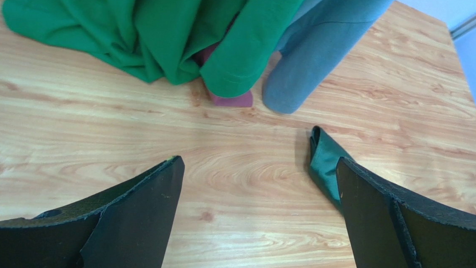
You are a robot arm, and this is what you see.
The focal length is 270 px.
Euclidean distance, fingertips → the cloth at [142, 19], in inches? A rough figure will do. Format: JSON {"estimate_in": 9}
